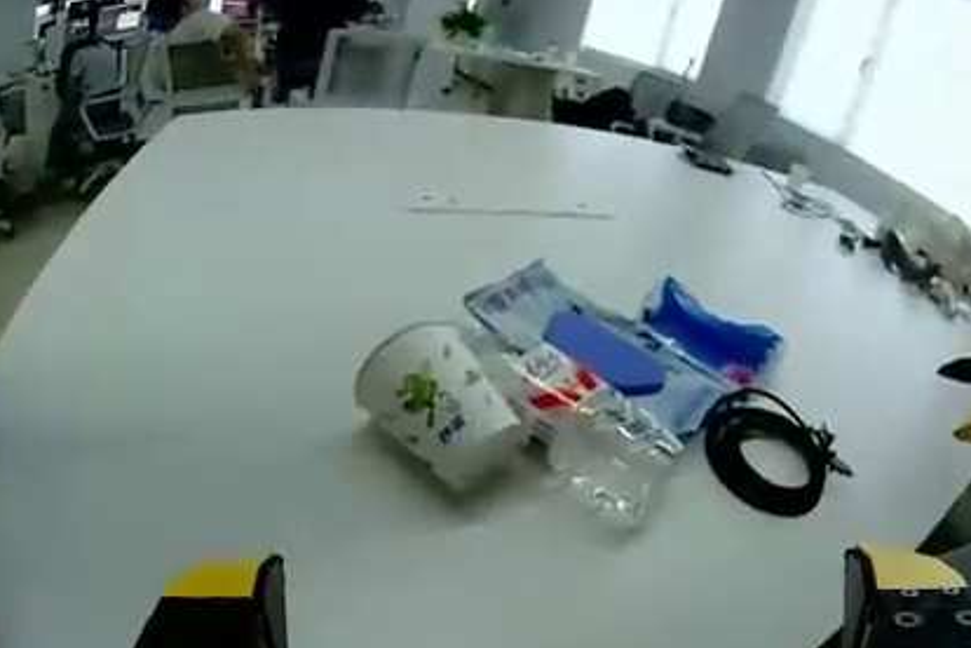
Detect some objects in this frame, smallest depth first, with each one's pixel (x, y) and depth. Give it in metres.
white paper cup: [423, 383]; 0.257 m
clear plastic bag: [599, 444]; 0.279 m
black coiled cable: [742, 414]; 0.382 m
blue plastic packet: [737, 353]; 0.443 m
gray office chair: [202, 78]; 1.647 m
gray office chair: [360, 66]; 1.650 m
green potted plant: [463, 24]; 3.081 m

